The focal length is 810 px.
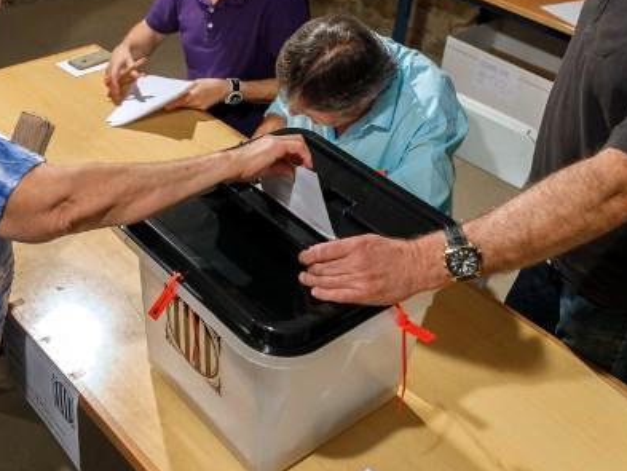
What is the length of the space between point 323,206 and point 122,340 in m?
0.48

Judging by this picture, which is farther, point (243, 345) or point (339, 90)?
point (339, 90)

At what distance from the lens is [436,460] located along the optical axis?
126 cm

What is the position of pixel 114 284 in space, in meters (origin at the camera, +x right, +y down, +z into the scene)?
(-0.38, 0.09, 1.55)

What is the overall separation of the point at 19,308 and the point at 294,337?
2.23 ft

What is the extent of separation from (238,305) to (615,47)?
811 mm

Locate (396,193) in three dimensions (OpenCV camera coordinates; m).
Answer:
(0.13, -0.07, 1.31)

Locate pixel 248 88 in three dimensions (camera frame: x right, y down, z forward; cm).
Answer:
(-19, -41, 227)

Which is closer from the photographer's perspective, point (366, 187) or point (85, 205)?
point (85, 205)

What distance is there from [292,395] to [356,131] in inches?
31.2

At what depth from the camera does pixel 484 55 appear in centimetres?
314

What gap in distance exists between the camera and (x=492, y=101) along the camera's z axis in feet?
10.5

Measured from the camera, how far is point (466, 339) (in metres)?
1.48

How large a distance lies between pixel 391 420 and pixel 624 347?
24.2 inches

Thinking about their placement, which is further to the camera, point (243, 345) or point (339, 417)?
point (339, 417)

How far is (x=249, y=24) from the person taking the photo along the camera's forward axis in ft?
7.46

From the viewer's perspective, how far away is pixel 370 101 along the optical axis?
170 cm

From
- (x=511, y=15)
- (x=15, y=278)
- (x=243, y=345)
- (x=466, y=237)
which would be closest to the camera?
(x=243, y=345)

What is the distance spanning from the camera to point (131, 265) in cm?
160

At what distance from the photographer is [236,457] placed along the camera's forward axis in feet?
4.04

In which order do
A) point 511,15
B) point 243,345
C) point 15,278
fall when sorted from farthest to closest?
point 511,15 > point 15,278 > point 243,345

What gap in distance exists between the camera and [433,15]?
13.6 feet

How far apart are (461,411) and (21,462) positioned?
4.18ft
